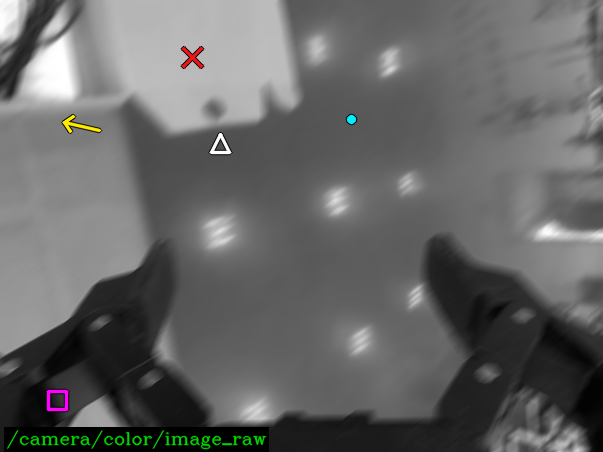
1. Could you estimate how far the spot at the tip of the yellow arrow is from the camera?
14.8 inches.
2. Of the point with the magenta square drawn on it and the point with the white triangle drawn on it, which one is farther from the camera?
The point with the white triangle drawn on it.
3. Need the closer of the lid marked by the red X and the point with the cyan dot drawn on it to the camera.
The lid marked by the red X.
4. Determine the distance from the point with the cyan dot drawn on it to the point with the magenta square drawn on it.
27.9 inches.
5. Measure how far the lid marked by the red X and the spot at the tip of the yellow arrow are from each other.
6.2 inches.
